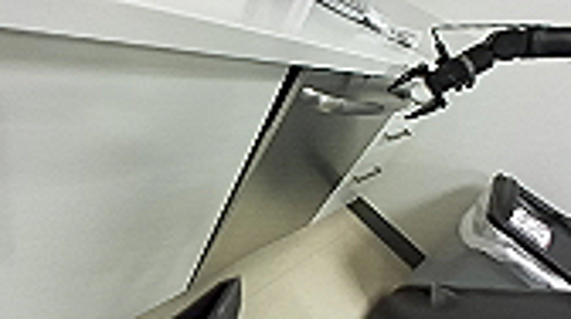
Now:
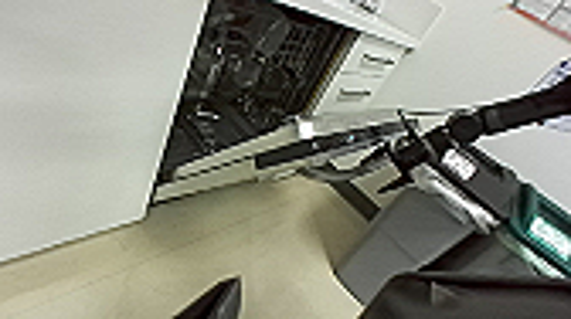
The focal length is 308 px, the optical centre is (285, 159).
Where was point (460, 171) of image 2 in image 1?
[536, 237]
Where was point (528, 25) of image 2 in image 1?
out of view
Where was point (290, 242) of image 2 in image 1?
[331, 296]
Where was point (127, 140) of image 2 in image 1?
[182, 224]
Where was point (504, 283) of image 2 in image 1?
on the gripper
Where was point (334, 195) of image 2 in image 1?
[367, 233]
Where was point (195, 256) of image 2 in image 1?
out of view
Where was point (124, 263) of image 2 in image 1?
out of view
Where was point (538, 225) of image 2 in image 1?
out of view
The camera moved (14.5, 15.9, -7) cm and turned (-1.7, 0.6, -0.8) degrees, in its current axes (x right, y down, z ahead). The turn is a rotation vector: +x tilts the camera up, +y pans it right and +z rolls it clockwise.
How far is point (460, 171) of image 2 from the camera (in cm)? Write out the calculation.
Same point in image 1: (536, 237)
Lens distortion: small
Without the rotation = (536, 237) rotated by (1.7, -0.6, 0.8) degrees = (528, 230)
Disparity in x = 528 − 460 = 68 px
Pixels from centre = 528 − 285 = 243 px
Depth = (focal length × move right − pixels from centre × move ahead) / disparity = (308 × 14.5 − 243 × (-7)) / 68 = (4466 − (-1701)) / 68 = 6167 / 68 = 90.7 cm
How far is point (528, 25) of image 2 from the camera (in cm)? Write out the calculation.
Same point in image 1: out of view, so can't triangulate
Depth ≈ 119.1 cm
